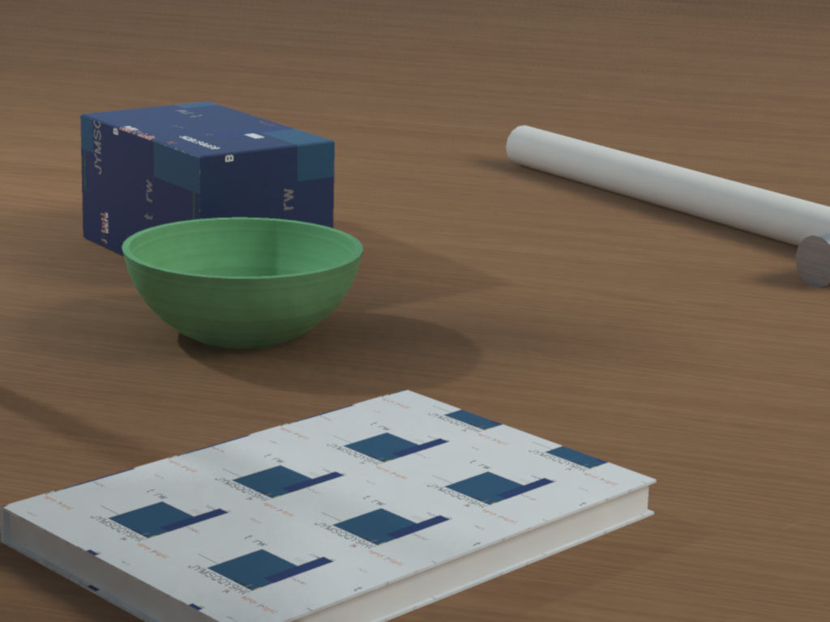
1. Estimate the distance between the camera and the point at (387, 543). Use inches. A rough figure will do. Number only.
24
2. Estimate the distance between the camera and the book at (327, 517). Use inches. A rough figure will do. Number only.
25
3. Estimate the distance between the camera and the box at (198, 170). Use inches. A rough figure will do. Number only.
36
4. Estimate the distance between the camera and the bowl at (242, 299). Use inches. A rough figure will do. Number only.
32
